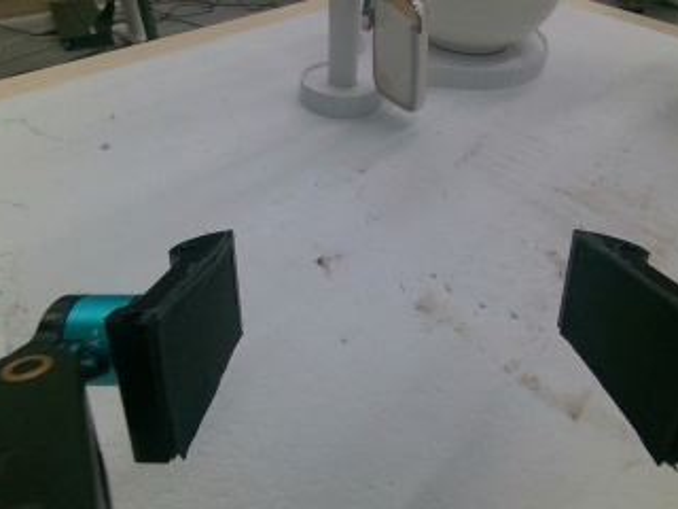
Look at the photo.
Input: What's the z-distance of point (145, 312) from the camera?
A. 11 centimeters
B. 7 centimeters
Output: B
Input: The small pale tag at pixel (399, 51) and point (56, 160): distance?
A. 34 centimeters
B. 21 centimeters
Output: B
Input: What's the camera's distance to the small pale tag at pixel (399, 51)?
A. 13 centimeters
B. 27 centimeters
Output: B
Input: Say the depth of point (390, 399).
A. 17 centimeters
B. 33 centimeters
Output: A
Input: Any idea how far point (390, 399) is from point (242, 474)?
A. 9 centimeters
B. 6 centimeters
Output: B
Input: Please compute the straight-line distance between point (640, 145) and point (145, 312).
A. 60 centimeters
B. 34 centimeters
C. 106 centimeters
Output: B
Input: Depth of point (210, 474) from the viewer?
A. 15 centimeters
B. 27 centimeters
Output: A
